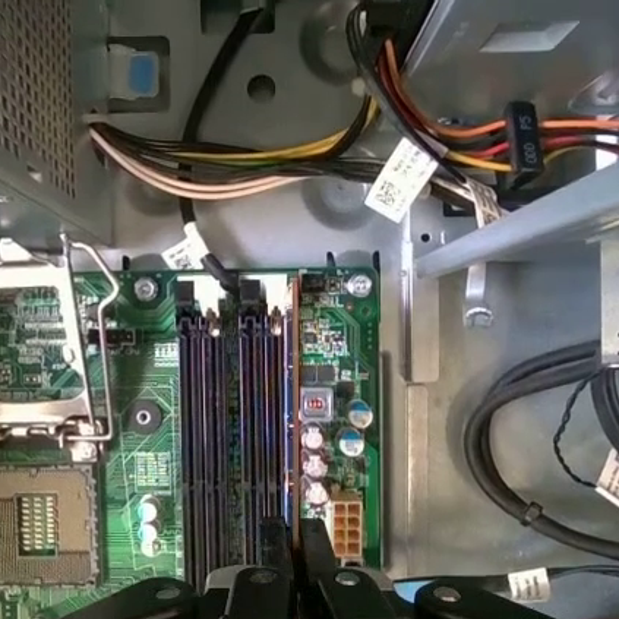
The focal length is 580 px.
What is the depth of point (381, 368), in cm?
20.6
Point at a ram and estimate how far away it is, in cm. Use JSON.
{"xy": [294, 438], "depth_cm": 19.1}
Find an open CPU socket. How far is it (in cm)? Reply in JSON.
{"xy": [32, 527], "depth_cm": 20.0}
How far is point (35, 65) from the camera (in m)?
0.14
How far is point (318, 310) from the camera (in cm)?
19.7
